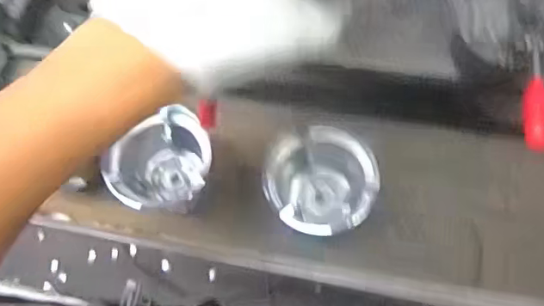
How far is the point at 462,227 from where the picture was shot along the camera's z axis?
0.49 metres

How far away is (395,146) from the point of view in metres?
0.49

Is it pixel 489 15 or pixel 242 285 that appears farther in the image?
pixel 242 285

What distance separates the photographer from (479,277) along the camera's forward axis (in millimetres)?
476

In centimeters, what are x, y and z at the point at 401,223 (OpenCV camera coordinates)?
(12.0, 6.5, 48.4)

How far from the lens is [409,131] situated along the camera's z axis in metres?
0.50

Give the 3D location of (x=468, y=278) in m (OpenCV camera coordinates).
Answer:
(0.179, 0.114, 0.477)

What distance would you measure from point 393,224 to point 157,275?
35.60 inches

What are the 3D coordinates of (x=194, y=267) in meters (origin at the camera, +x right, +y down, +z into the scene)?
(-0.193, 0.285, 1.301)

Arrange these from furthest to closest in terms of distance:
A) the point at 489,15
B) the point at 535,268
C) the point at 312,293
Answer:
the point at 312,293, the point at 535,268, the point at 489,15

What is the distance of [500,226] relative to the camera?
0.48 meters

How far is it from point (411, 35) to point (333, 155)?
5.05 inches

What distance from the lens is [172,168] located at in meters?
0.51

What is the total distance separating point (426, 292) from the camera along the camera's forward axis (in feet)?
1.54

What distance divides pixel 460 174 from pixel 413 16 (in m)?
0.16

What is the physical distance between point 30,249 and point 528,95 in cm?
122.7

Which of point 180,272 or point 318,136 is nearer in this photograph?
point 318,136

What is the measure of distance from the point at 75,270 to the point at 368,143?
3.241ft

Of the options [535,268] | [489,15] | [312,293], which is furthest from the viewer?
[312,293]

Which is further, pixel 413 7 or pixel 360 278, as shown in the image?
pixel 360 278

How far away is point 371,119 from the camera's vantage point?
0.50 m

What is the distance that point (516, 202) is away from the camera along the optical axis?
0.48 m

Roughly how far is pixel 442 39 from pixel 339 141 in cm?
11.7
